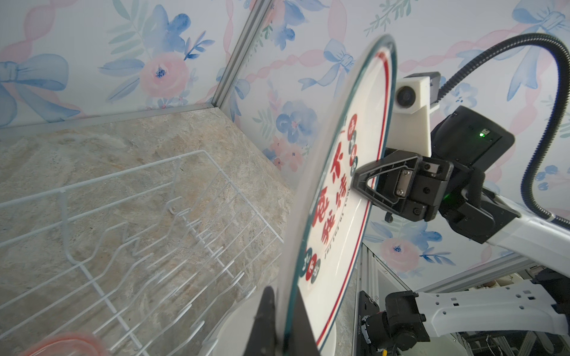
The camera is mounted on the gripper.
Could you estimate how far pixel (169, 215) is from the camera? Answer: 0.375 metres
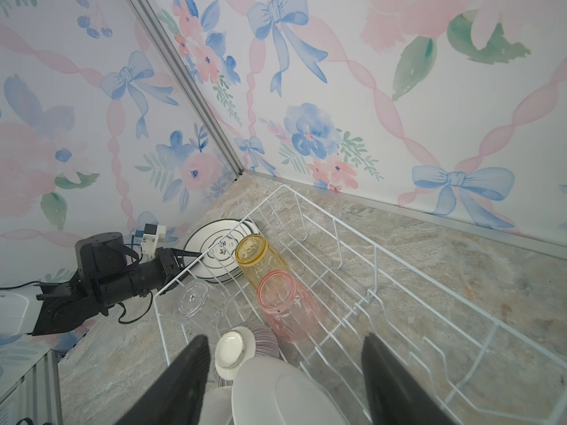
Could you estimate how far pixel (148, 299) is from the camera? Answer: 0.617 metres
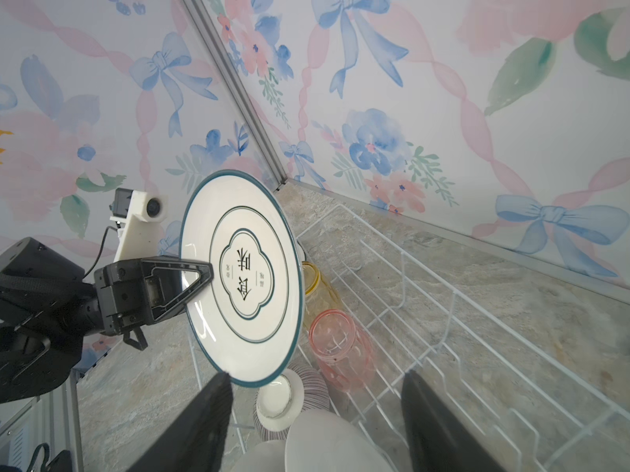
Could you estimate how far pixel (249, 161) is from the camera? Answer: 0.812 metres
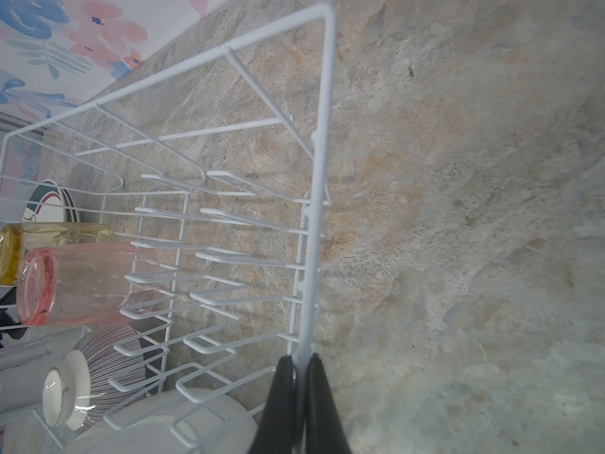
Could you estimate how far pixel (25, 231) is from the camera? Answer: 0.276 metres
